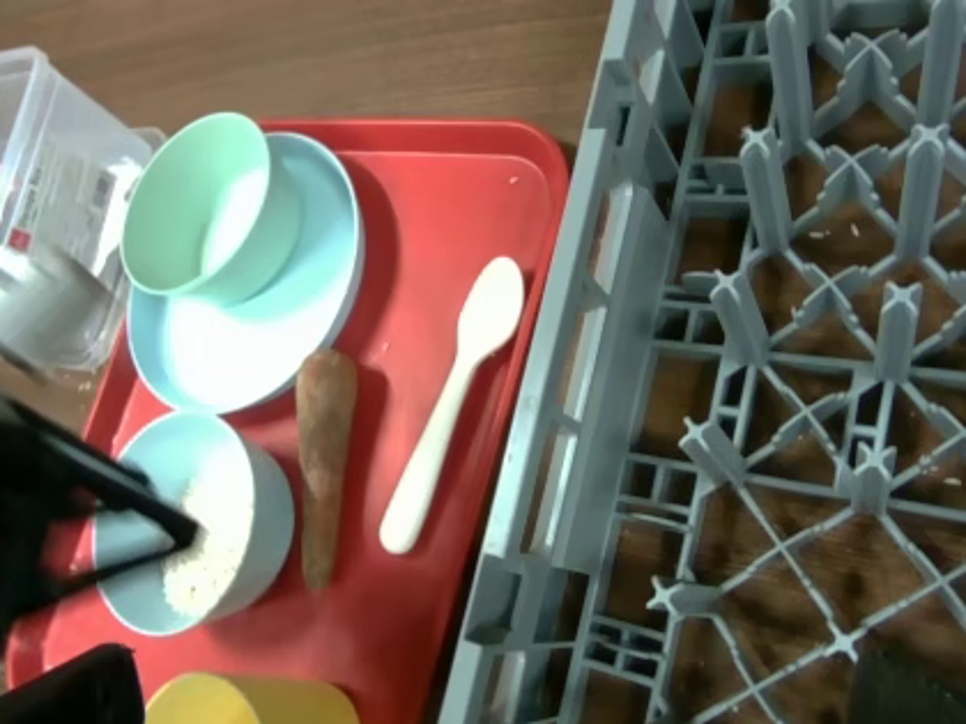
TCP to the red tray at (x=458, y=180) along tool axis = 36.4 cm.
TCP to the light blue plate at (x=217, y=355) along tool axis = 36.3 cm.
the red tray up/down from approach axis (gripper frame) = Up: 1.6 cm.
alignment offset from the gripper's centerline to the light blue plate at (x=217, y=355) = Left: 17.4 cm / down: 8.9 cm.
